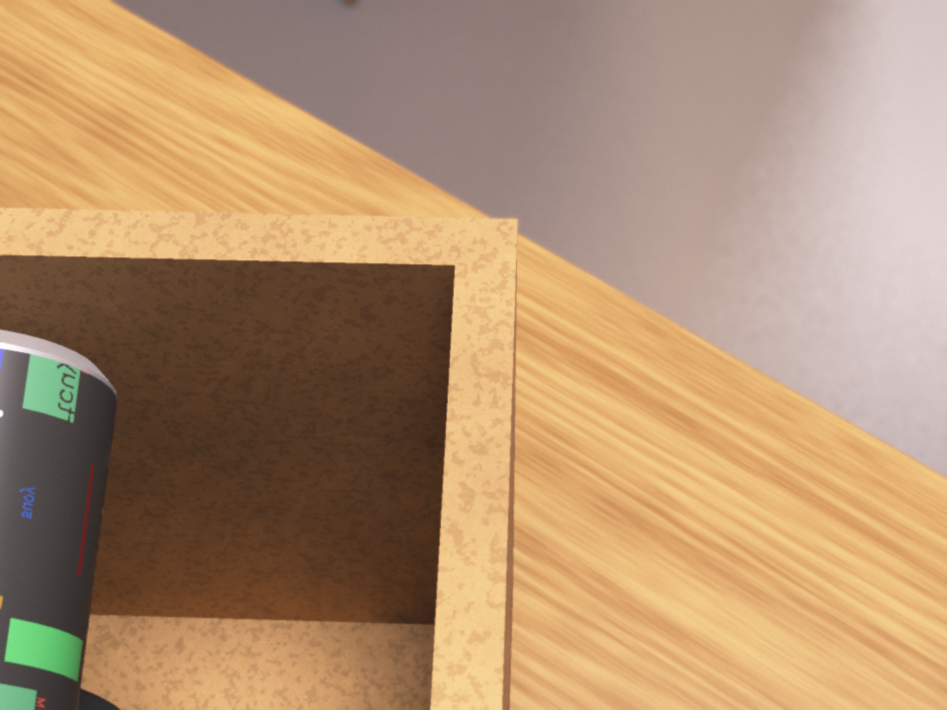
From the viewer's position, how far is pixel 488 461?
35.7 centimetres

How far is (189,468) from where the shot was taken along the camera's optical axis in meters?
0.456

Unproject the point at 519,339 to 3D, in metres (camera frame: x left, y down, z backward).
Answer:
(-0.014, -0.005, -0.581)

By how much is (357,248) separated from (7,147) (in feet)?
0.924

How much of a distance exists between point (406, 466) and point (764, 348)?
0.942 meters

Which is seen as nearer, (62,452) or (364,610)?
(62,452)

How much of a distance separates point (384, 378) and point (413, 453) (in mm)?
33

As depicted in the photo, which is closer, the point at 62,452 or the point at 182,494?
the point at 62,452

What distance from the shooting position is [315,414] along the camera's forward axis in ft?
1.423

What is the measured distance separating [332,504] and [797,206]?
102.6cm

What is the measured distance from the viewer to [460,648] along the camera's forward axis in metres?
0.334

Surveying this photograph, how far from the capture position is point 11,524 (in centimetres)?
34.6

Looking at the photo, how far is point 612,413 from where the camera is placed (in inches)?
22.25

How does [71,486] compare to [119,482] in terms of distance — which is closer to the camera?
[71,486]

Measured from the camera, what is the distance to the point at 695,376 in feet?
1.878

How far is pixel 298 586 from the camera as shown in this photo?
0.506 m

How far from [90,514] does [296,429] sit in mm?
84

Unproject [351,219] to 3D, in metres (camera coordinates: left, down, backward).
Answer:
(0.026, -0.029, -0.392)

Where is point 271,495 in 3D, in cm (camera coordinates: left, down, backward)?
(5.1, 3.5, -46.5)

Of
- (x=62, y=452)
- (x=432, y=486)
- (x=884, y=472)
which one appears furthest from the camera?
(x=884, y=472)

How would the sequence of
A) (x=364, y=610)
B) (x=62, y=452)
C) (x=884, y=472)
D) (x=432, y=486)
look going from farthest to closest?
(x=884, y=472), (x=364, y=610), (x=432, y=486), (x=62, y=452)

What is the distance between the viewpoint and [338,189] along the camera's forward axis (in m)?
0.617

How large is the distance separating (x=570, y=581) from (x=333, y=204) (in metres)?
0.159
